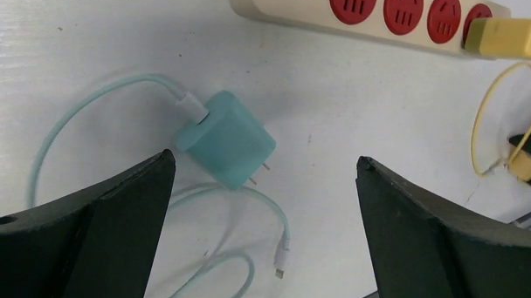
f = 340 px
1. Which way, right or left, must a person slide the teal plug at (230, 143) in this image to put it in line with the gripper?
(A) right
(B) left
(A) right
2. Quick one: is the gripper right or left of the yellow plug at (493, 37) in the frame?
(A) right
(B) left
(B) left
3. As the frame is displayed, does the teal plug at (230, 143) sit down or up from the yellow plug at (493, 37)?
(A) up
(B) down
(B) down
